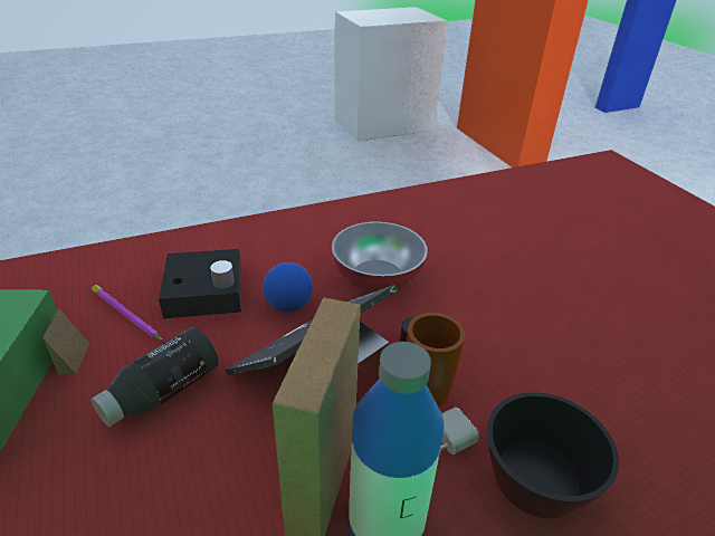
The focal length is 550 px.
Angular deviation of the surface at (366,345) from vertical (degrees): 90°
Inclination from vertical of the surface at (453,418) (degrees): 89°
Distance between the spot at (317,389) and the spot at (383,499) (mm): 93 mm
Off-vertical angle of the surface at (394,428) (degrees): 24°
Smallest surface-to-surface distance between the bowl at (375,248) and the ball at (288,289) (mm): 36 mm
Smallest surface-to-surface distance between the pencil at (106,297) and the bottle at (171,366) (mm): 35 mm
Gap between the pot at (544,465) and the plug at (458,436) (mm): 15 mm
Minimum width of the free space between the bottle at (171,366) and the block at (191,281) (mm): 59 mm
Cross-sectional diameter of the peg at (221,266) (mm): 24 mm
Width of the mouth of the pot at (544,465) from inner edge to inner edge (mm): 94 mm
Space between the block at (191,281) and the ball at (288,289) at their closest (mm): 27 mm
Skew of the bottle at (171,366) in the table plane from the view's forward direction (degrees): 40°
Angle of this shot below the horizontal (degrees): 37°
